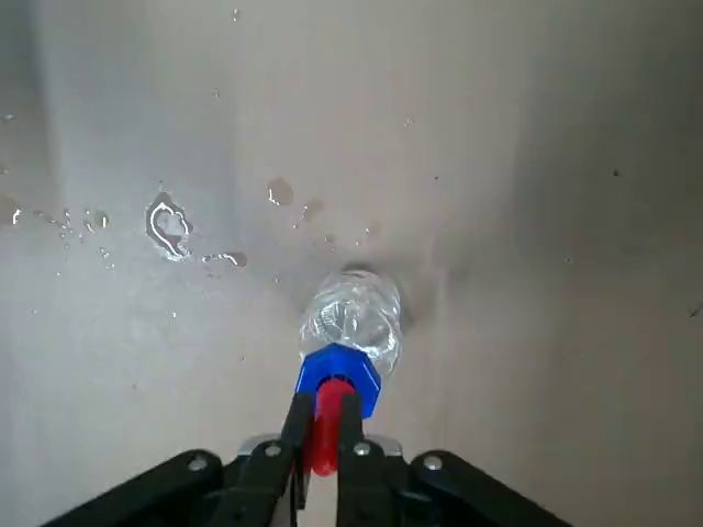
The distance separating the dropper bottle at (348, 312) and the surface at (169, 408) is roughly 18.7 centimetres.
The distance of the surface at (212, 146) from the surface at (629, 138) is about 24.6 centimetres.
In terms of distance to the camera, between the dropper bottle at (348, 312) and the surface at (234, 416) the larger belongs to the surface at (234, 416).
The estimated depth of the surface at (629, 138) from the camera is 23.9 centimetres.
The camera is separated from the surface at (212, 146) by 26.5 centimetres.
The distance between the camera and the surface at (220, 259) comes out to 28.2 centimetres.
